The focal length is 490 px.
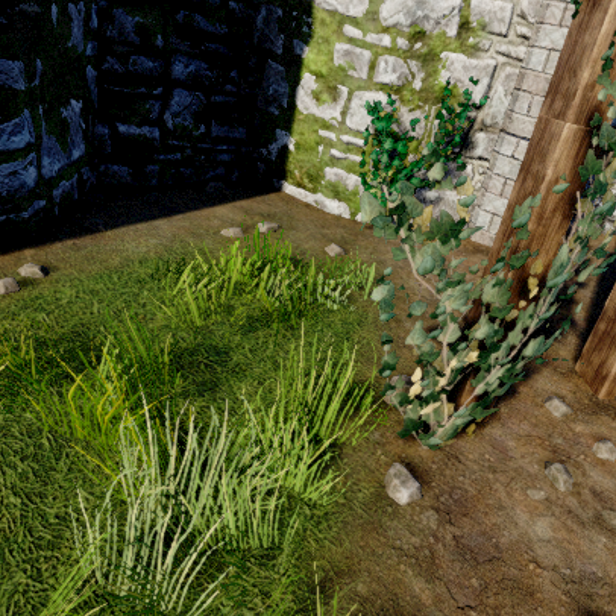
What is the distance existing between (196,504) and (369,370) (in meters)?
1.66

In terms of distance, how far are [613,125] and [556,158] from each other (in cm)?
451

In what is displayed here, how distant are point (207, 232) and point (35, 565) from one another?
3.56 metres

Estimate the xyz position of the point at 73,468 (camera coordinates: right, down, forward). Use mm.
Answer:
(-1128, 768, 2674)

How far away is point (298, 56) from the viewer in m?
6.11

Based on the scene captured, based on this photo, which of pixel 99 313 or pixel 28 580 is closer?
pixel 28 580

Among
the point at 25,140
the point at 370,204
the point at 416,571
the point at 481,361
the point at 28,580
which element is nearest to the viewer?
the point at 370,204

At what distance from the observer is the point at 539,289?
2.80 metres

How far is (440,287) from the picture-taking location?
2.25 metres

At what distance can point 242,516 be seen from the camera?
240cm

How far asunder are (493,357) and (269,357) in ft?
5.34

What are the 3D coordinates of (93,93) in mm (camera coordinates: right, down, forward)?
(-2268, -2331, 5374)

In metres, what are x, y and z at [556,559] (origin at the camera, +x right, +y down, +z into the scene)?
(1.31, 1.31, 2.53)

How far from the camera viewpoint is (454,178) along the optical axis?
20.0 feet

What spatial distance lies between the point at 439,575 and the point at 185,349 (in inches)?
83.8

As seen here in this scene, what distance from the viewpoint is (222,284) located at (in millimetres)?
4419

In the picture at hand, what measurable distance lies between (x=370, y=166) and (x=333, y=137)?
0.62 meters

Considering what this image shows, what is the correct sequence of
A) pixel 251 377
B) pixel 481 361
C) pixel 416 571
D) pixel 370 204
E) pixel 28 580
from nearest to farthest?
pixel 370 204 → pixel 28 580 → pixel 416 571 → pixel 481 361 → pixel 251 377

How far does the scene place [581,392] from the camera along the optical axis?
3.72 meters

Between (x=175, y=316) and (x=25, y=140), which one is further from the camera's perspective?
(x=25, y=140)

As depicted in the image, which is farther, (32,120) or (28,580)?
(32,120)

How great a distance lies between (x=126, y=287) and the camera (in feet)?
13.6

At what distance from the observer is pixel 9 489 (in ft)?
8.33
